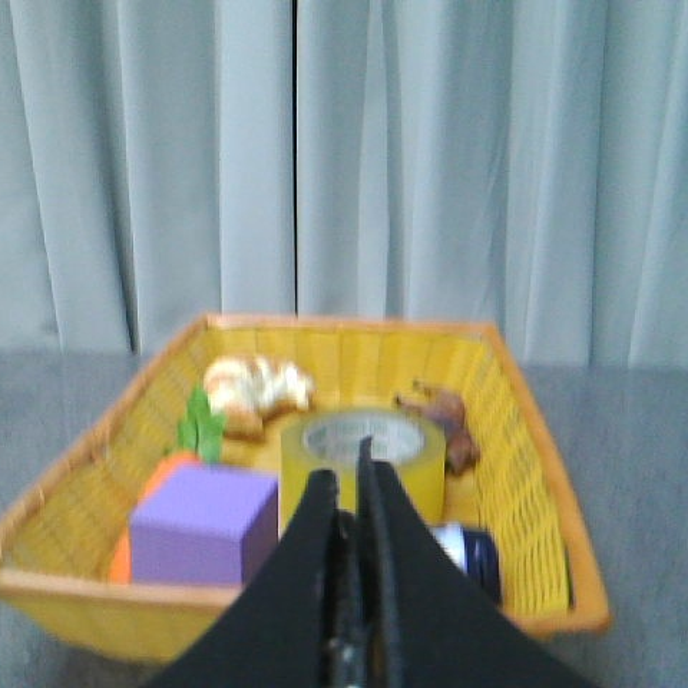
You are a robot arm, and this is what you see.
Q1. What is the lateral distance, with direction, from the gripper tips to the purple block at <205, 529>?
A) 7cm right
B) 7cm left
A1. B

Q2. What is the lateral distance, with direction, from the gripper tips to the yellow basket at <43, 559>?
A) 15cm left
B) 15cm right
A2. A

Q3. in the cam frame, jaws up or down toward the yellow basket at <43, 559>
A) up
B) down
A3. B

Q4. How far am I from the yellow tape roll at <323, 440>, measured at the fingertips?
A) 38cm
B) 15cm
C) 24cm
A4. A

Q5. From the hand camera, give the purple block at <205, 529>'s vertical offset from the gripper centerline.
A) 14cm down
B) 14cm up
A5. A

Q6. Along the gripper's pointing direction, would the yellow basket at <43, 559> lie beyond a 40cm advance?
A) Yes
B) No
A6. B

Q7. Moving forward 8.9cm along where it's aimed, does the hand stay short of the purple block at <205, 529>?
A) Yes
B) No
A7. A

